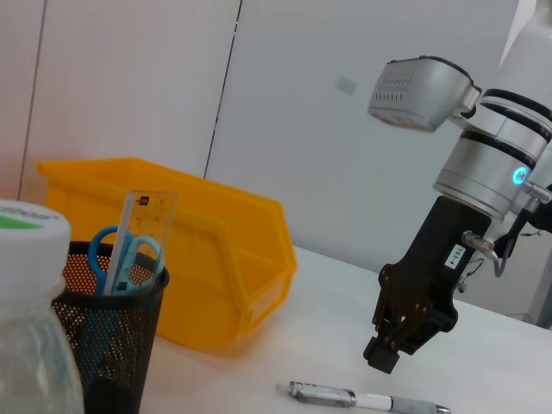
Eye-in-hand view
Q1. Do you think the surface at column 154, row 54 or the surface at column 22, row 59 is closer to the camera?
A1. From the camera's viewpoint, the closer of the surface at column 154, row 54 and the surface at column 22, row 59 is the surface at column 22, row 59.

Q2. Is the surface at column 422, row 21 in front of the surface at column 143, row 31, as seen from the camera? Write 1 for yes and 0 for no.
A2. 0

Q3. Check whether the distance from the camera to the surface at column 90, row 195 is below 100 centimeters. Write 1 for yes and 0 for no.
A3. 1

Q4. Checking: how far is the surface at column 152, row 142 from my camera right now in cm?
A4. Relative to the camera, the surface at column 152, row 142 sits at a depth of 71.5 centimeters.

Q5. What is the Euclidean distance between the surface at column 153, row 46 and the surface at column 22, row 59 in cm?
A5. Going straight from the surface at column 153, row 46 to the surface at column 22, row 59 covers 20.5 centimeters.

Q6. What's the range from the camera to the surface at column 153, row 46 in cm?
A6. In camera coordinates, the surface at column 153, row 46 has a depth of 65.2 centimeters.

